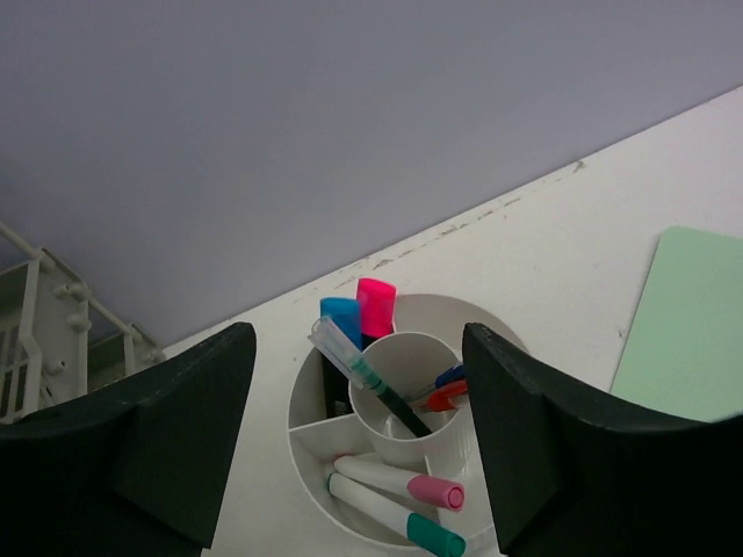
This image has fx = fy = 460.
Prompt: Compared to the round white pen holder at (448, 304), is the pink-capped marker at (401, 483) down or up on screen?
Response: down

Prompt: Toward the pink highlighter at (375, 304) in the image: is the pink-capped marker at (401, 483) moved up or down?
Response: up

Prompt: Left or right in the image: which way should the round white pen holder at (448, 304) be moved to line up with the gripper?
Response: left

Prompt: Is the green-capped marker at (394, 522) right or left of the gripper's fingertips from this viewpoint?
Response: right

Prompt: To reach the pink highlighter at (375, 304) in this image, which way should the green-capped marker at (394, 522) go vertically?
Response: up

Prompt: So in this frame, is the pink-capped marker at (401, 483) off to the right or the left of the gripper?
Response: right

